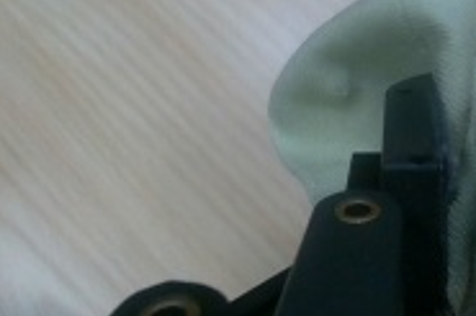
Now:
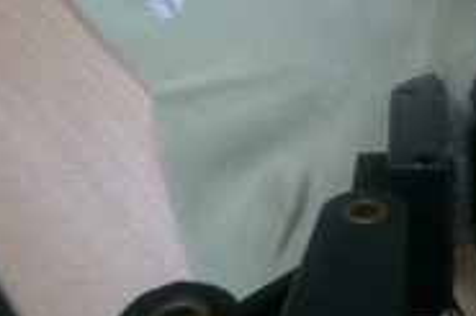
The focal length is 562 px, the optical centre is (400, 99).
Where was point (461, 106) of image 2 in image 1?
moved
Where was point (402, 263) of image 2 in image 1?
on the gripper
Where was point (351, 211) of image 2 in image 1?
on the gripper
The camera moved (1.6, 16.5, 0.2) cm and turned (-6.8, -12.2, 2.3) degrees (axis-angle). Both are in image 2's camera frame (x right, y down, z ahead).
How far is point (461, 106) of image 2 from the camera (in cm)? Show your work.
Same point in image 1: it moved, so can't triangulate
Depth by eye ≈ 9.5 cm
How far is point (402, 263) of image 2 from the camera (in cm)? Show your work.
Same point in image 1: it moves with the camera, so can't triangulate
Depth by eye ≈ 6.1 cm
